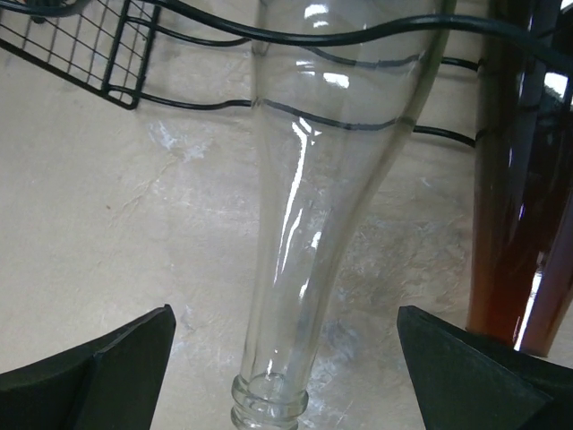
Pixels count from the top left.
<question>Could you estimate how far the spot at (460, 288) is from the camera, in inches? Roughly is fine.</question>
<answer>approx. 8 inches</answer>
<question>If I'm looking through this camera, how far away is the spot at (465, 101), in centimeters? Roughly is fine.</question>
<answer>approx. 20 centimeters</answer>
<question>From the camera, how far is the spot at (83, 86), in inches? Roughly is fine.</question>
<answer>approx. 8 inches</answer>
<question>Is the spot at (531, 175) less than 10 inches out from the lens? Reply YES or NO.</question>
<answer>YES</answer>
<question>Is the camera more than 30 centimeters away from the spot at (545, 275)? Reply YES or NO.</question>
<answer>NO</answer>
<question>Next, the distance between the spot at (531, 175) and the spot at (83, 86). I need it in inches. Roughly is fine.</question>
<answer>approx. 9 inches</answer>
